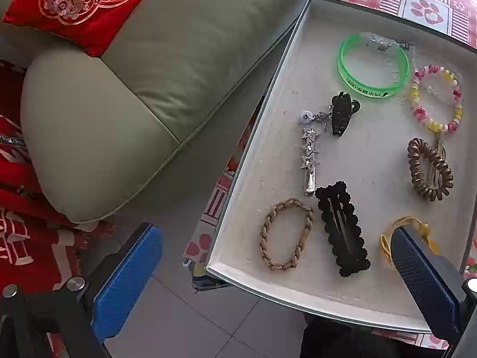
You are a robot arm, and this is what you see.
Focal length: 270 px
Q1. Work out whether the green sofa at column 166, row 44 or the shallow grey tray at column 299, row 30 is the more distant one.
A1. the green sofa

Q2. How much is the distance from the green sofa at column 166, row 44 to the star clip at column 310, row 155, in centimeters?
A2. 35.1cm

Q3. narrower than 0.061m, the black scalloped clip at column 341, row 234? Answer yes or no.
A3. yes

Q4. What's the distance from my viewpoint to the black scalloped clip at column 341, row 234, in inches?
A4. 8.6in

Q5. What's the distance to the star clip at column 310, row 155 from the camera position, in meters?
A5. 0.243m

